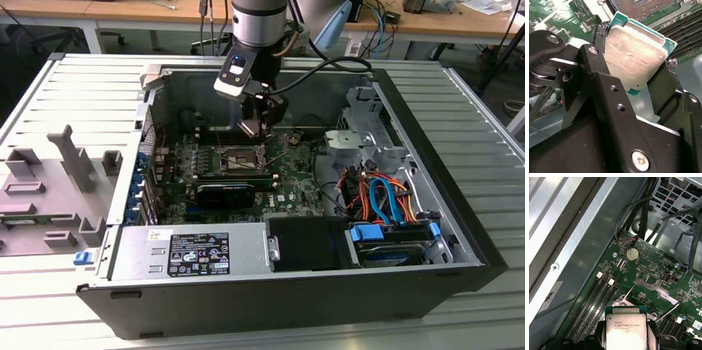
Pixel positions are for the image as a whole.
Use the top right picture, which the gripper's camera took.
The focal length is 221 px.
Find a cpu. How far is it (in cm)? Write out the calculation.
Position in the image: (636, 57)
Edge pixels: (605, 41), (657, 69)
Size in pixels = √((657 - 605)² + (69 - 41)²) = 59 px
Actual size ≈ 4.0 cm
Depth = focal length × actual size / size in pixels = 221 × 4.0 / 59 = 15.0 cm
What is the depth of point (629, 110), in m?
0.083
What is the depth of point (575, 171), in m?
0.060
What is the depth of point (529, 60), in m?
0.088
